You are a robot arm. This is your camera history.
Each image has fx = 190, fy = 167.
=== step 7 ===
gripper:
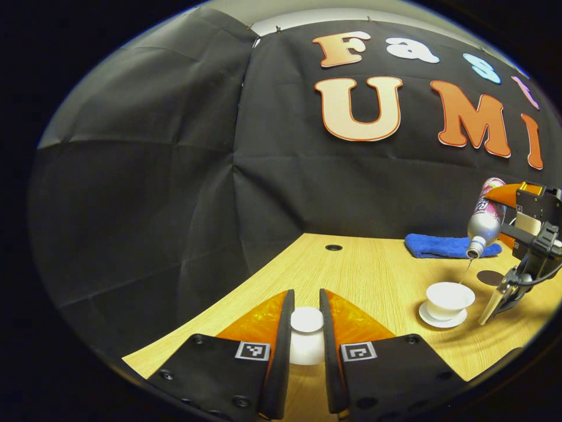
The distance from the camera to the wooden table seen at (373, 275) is 372 mm.
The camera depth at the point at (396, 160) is 519 mm.
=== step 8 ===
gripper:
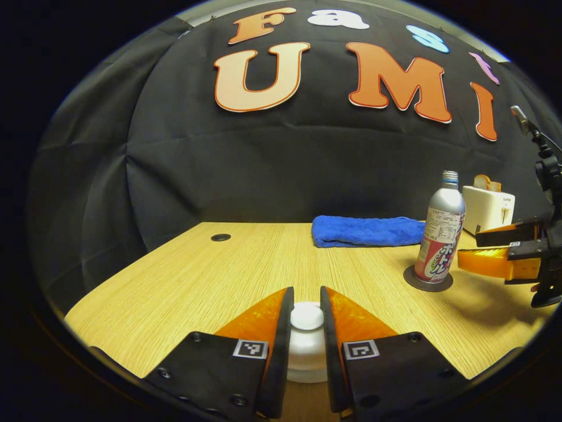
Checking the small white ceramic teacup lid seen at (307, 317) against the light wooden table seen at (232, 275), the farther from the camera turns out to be the light wooden table.
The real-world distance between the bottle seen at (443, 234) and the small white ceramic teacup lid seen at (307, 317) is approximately 229 mm.
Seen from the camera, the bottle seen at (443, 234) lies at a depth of 185 mm.
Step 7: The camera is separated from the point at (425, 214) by 518 mm.
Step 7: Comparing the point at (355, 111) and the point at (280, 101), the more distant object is the point at (280, 101).
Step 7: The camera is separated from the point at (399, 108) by 456 mm.
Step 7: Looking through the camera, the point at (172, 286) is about 418 mm away.
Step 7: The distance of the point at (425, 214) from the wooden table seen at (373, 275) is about 364 mm.
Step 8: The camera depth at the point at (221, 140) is 509 mm.
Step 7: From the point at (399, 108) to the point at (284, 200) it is 577 mm.
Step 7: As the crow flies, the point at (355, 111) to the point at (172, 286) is 848 mm.
